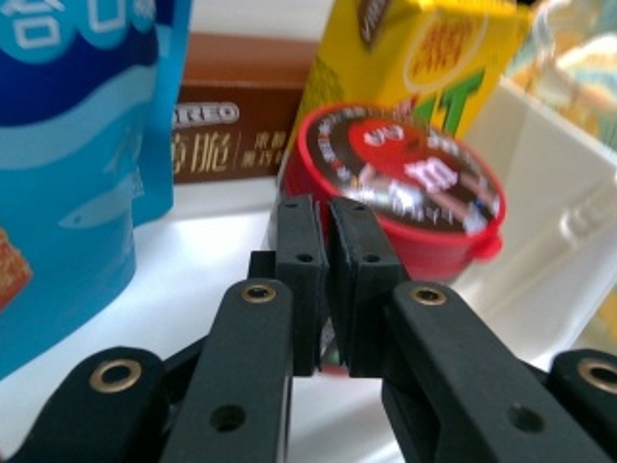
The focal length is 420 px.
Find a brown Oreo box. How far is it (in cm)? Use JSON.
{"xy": [245, 72], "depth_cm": 18.1}
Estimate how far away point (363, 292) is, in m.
0.076
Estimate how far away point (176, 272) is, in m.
0.167
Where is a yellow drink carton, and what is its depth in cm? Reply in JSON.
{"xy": [413, 56], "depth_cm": 14.0}
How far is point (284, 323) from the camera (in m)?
0.064
